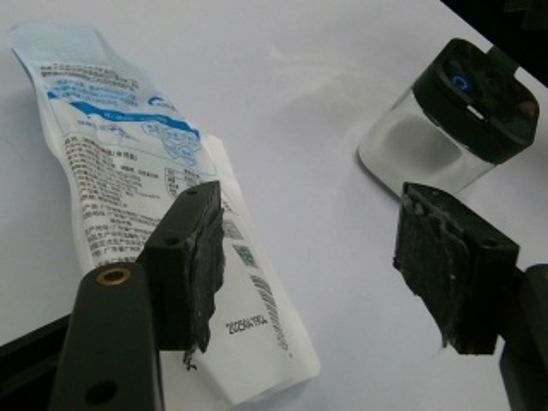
> Need depth of the spot at pixel (120, 279) from the camera.
approximately 6.9 centimeters
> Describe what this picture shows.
Two black gripper jaws reach over a white surface holding a printed white and blue packet and a clear container with a black top and white contents.
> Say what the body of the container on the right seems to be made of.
It seems to be made of clear plastic or glass.
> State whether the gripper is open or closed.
It is open.
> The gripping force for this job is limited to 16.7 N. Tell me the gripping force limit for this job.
The gripping force limit is 16.7 N.
